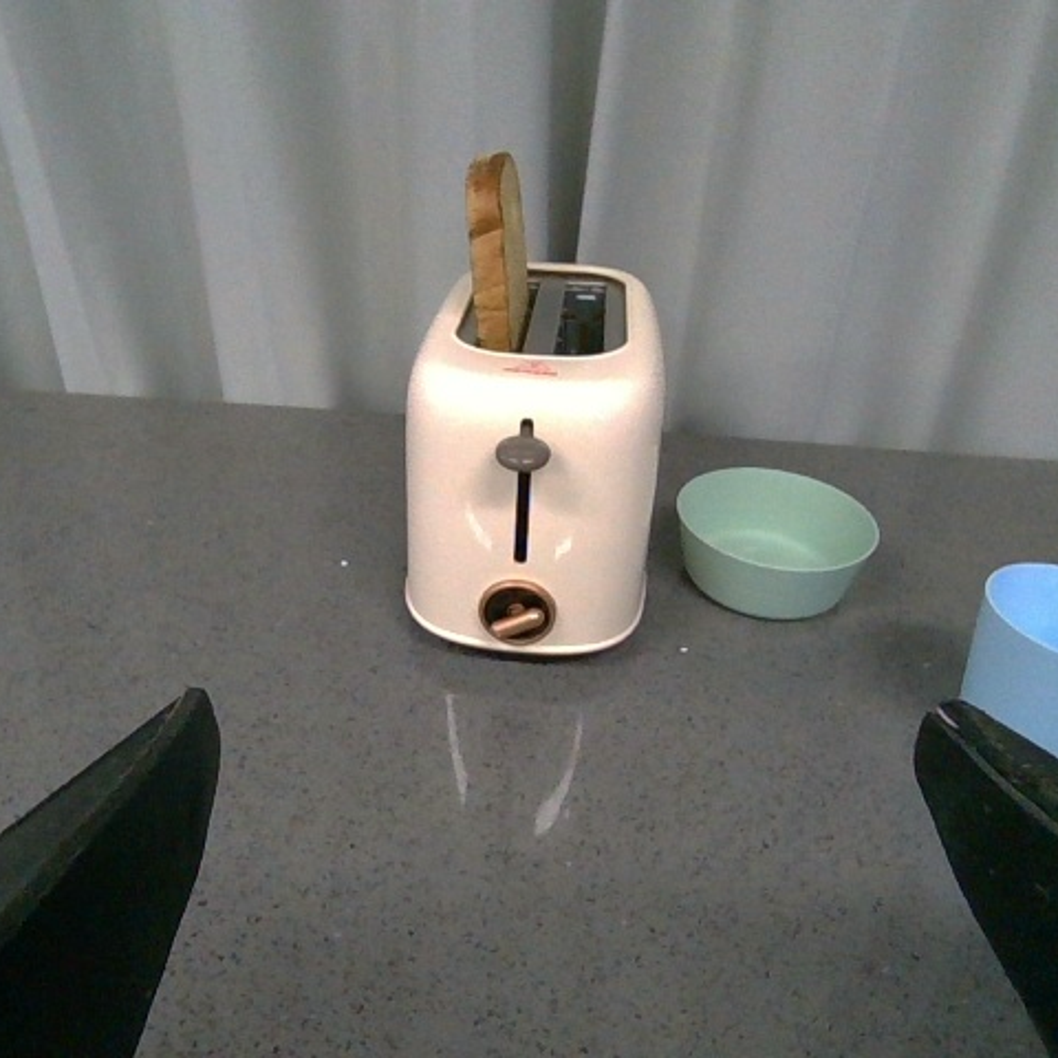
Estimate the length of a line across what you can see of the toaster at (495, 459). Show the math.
True size: about 12.0 cm
Edge pixels: (406, 459), (657, 459)
Size in pixels = 657 - 406 = 251 px
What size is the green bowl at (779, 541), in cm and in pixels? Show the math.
True size: about 11.3 cm
Edge pixels: (682, 543), (876, 543)
Size in pixels = 876 - 682 = 194 px
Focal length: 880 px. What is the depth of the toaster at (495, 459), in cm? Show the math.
Distance from the camera = focal length * true size / size in pixels = 880 * 12.0 / 251 = 42.1 cm
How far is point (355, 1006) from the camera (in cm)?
31.2
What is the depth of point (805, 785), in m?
0.41
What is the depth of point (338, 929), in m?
0.34
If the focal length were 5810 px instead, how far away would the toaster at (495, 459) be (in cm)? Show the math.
Distance from the camera = focal length * true size / size in pixels = 5810 * 12.0 / 251 = 277.8 cm
